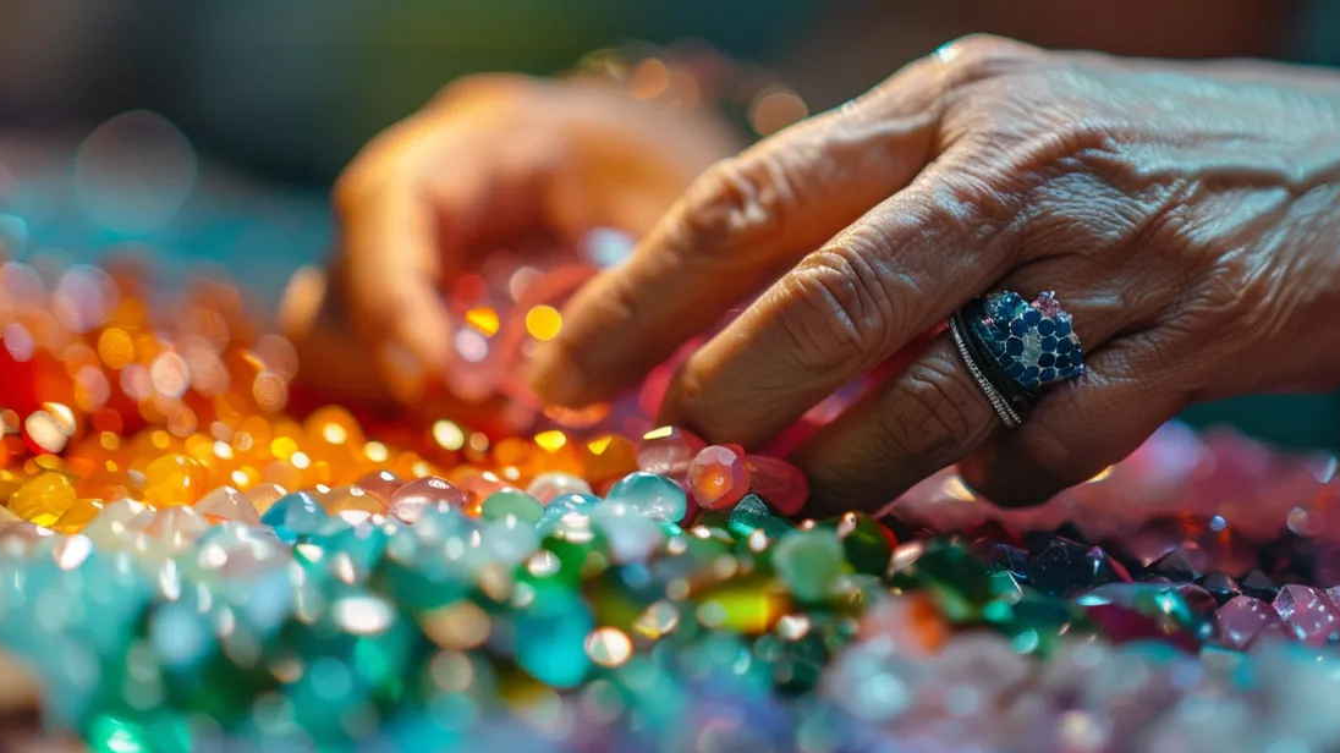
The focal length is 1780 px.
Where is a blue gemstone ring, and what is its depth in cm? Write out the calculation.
Location: (1015, 348)
Edge pixels: (956, 312), (1067, 379)
Size in pixels = √((1067 − 956)² + (379 − 312)²) = 130 px
Physical size ≈ 2.1 cm
Depth = focal length × physical size / size in pixels = 1780 × 2.1 / 130 = 28.8 cm
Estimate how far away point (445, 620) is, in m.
0.21
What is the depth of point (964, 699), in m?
0.20
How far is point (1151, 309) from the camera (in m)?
0.29
